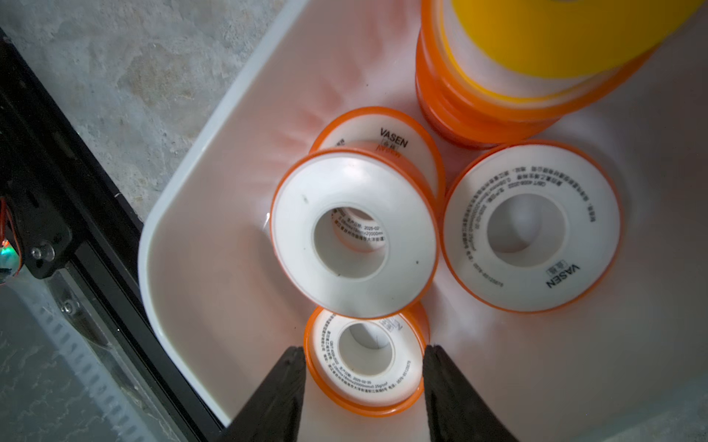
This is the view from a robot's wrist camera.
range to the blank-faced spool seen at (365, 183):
9.1 centimetres
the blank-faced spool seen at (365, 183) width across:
6.7 centimetres
